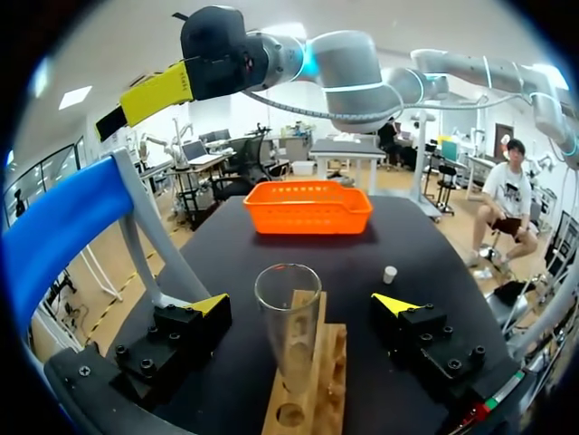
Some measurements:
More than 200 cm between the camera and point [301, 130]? Yes
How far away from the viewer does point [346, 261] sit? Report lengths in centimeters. Approx. 37 cm
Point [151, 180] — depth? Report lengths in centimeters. Approx. 368 cm
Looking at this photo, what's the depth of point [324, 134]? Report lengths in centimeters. Approx. 450 cm
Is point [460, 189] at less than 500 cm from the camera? Yes
